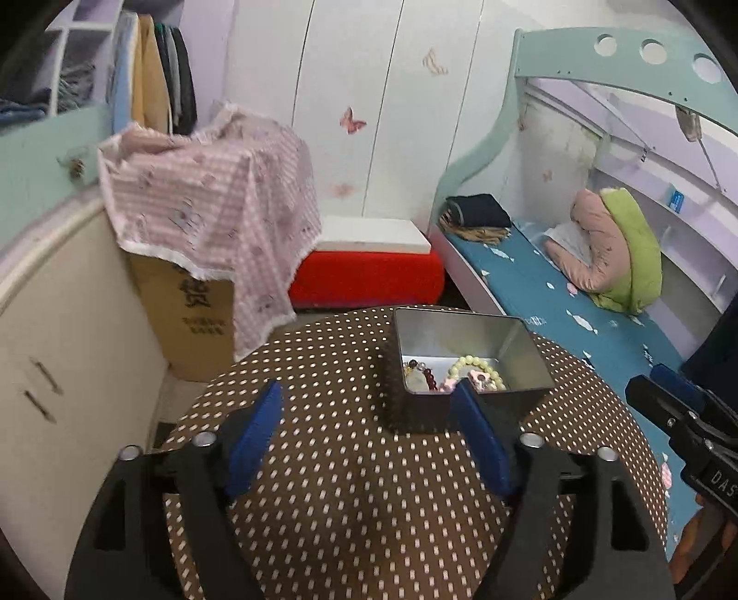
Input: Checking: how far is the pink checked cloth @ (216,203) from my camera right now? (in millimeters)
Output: 553 mm
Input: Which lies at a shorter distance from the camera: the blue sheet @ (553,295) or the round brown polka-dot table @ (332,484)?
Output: The round brown polka-dot table
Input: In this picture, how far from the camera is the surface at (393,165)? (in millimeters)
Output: 1310 mm
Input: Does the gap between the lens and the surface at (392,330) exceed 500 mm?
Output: No
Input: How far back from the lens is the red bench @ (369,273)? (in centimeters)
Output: 126.7 cm
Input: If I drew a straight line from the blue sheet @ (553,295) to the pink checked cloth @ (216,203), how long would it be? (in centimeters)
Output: 126.0 cm
